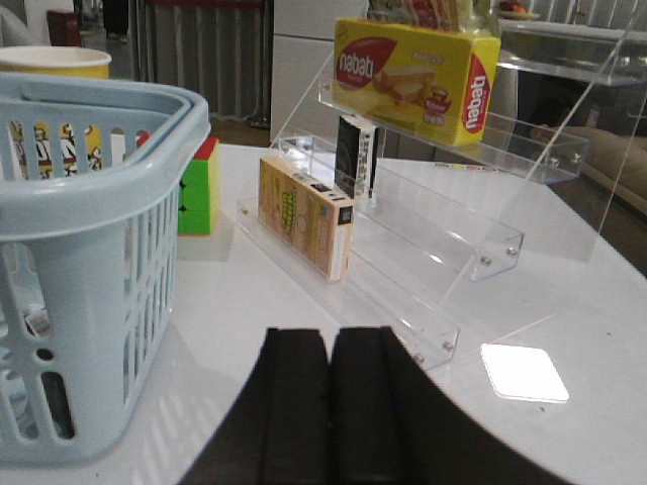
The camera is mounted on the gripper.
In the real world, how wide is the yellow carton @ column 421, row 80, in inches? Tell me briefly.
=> Around 3.6 inches, I'd say.
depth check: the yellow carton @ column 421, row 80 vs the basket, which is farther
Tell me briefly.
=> The yellow carton.
